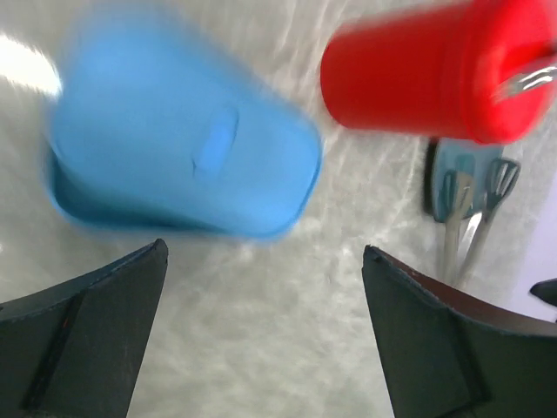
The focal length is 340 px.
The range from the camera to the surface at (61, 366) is 8 cm.
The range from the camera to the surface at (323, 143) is 34 cm.
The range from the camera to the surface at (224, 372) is 35 cm.
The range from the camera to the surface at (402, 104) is 26 cm.
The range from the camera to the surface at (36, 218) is 22 cm.
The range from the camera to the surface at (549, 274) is 75 cm.
